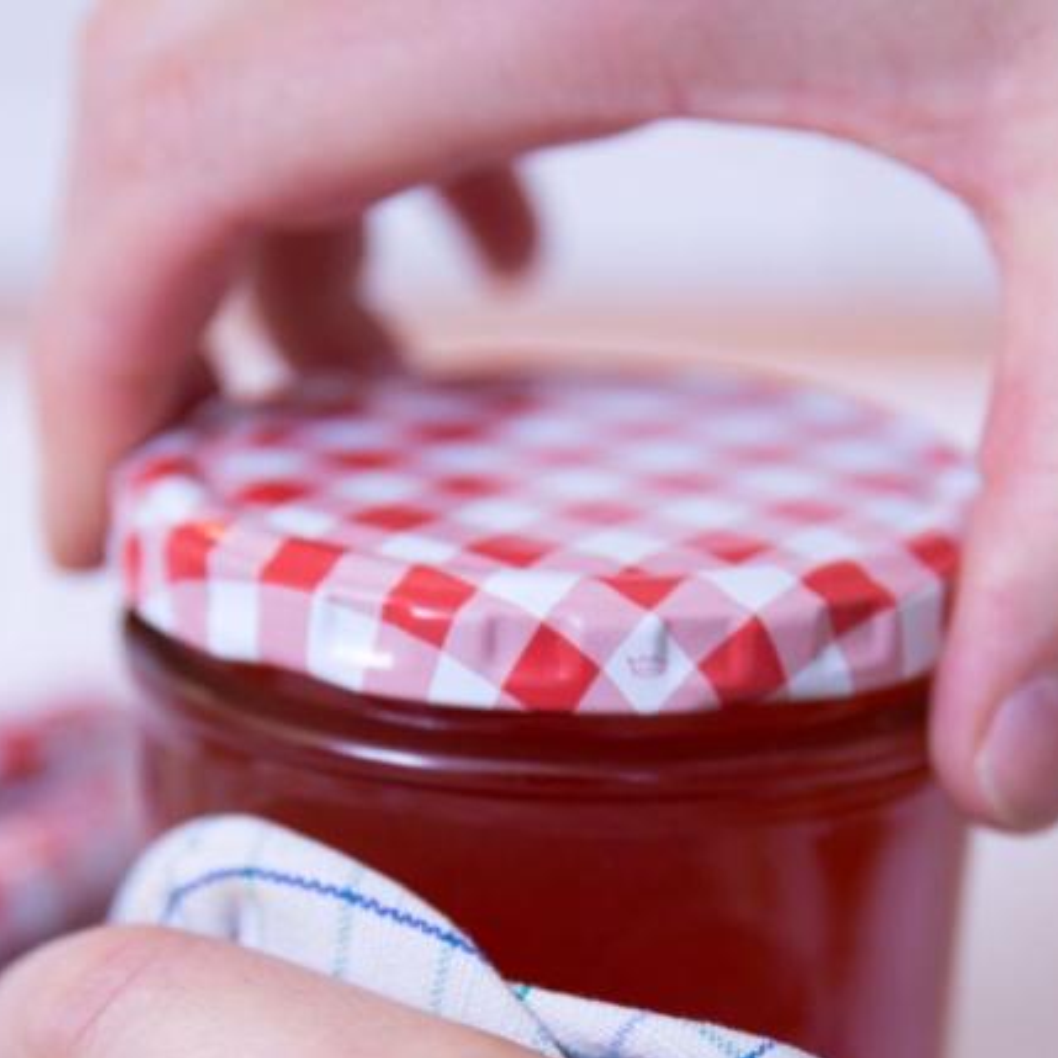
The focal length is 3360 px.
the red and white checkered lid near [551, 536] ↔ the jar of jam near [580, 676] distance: 26mm
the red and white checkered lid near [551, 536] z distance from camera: 340mm
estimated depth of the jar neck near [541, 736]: 325mm
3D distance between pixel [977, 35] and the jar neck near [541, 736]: 84mm
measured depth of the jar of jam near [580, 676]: 318mm
